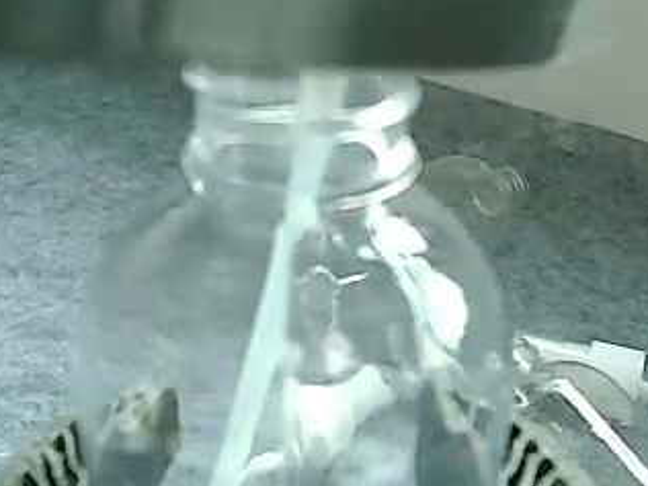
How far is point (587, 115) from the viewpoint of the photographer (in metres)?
0.47

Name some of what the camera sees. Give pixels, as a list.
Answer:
- clear bottle (284, 288)

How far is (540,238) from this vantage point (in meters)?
0.38

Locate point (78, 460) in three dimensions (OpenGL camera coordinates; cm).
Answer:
(-2.9, -2.5, -10.9)

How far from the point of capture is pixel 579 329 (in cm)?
33.7

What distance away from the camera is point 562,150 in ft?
1.46

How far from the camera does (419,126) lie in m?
0.45

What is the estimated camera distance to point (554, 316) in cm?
34.2

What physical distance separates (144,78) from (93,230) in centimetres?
13.6

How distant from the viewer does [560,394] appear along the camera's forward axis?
0.979ft

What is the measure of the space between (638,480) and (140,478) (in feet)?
0.70

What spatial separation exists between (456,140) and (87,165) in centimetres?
17.3

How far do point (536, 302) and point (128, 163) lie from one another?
18.4 cm

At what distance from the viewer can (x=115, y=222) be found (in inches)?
14.41

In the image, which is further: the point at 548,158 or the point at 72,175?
the point at 548,158

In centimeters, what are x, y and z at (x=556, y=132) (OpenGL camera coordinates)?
(11.5, 5.5, -45.8)

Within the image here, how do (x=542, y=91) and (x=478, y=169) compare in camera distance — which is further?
(x=542, y=91)
